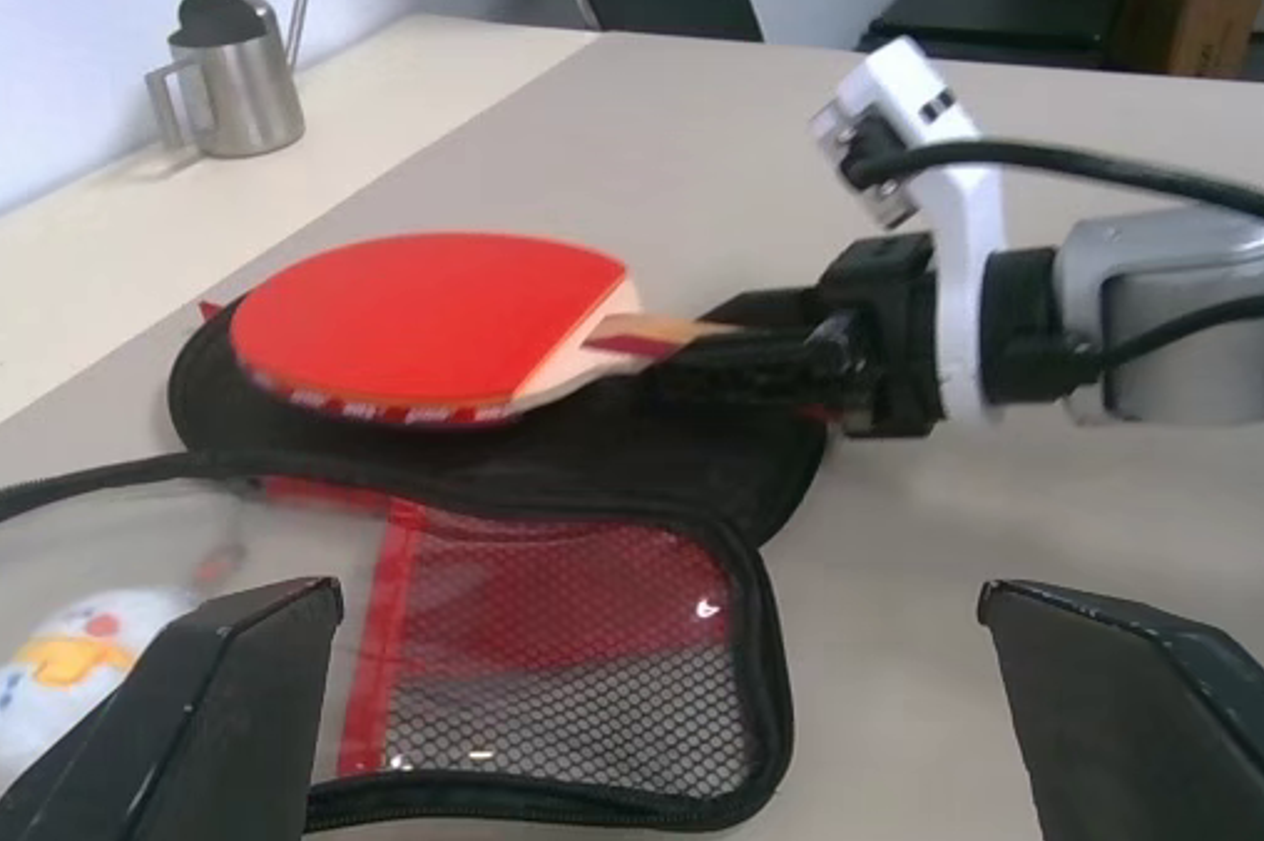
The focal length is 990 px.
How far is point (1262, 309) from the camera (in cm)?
23.9
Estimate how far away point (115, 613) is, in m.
0.29
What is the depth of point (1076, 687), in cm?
8.6
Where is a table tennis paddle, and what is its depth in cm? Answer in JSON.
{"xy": [488, 359], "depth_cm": 35.7}
